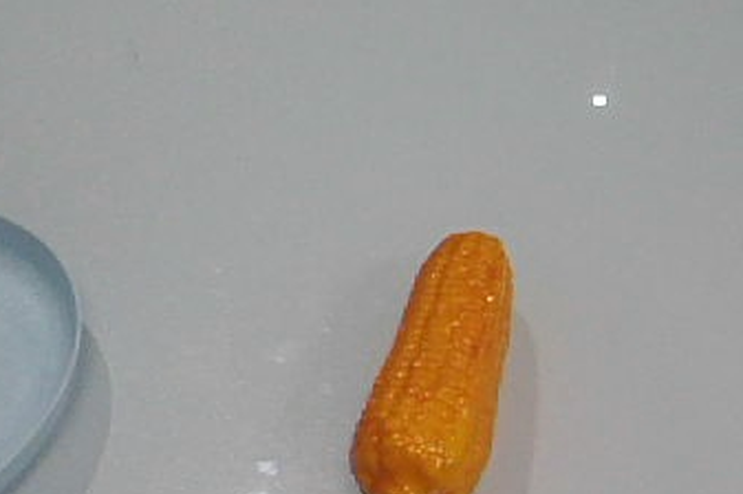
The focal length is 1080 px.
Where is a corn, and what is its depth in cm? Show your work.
Position in the image: (422, 450)
Edge pixels: (385, 357), (496, 394)
Span in pixels = √((496 − 385)² + (394 − 357)²) = 117 px
Physical span ≈ 4.2 cm
Distance from the camera = focal length × physical span ÷ span in pixels = 1080 × 4.2 ÷ 117 = 38.8 cm
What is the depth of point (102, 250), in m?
0.483
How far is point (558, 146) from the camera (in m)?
0.517
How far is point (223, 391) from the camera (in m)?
0.430
